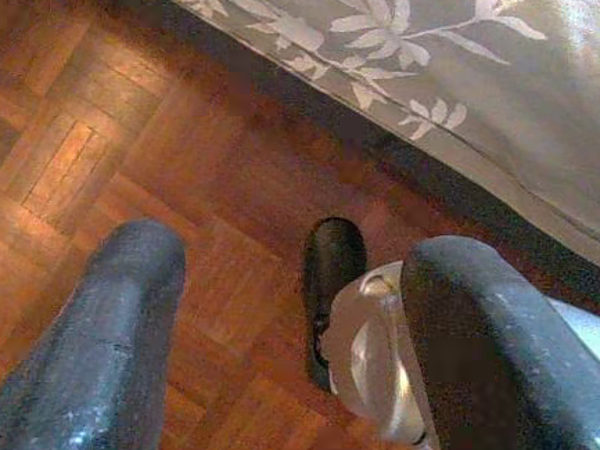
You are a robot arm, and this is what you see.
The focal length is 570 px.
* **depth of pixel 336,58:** 15.9 in
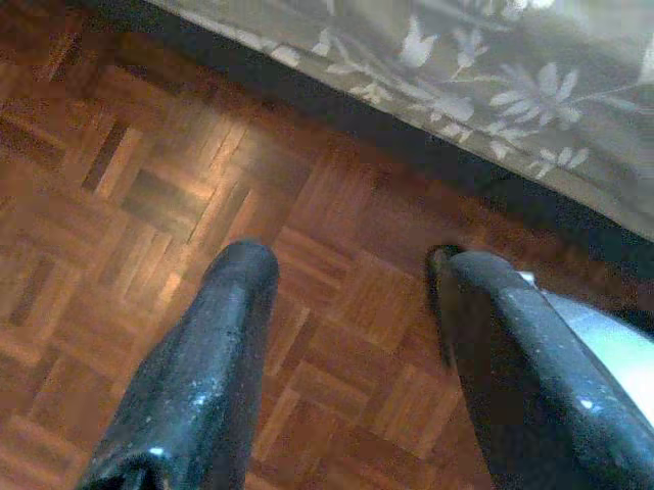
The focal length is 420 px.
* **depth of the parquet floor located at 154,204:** 26.6 in
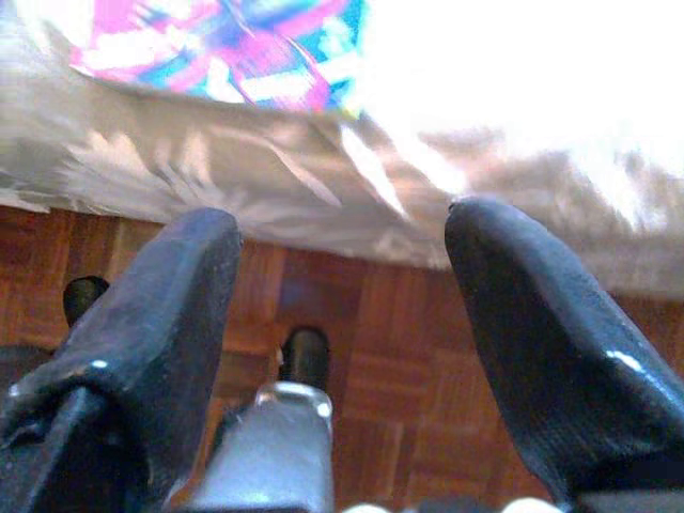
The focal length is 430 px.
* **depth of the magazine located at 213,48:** 9.6 in
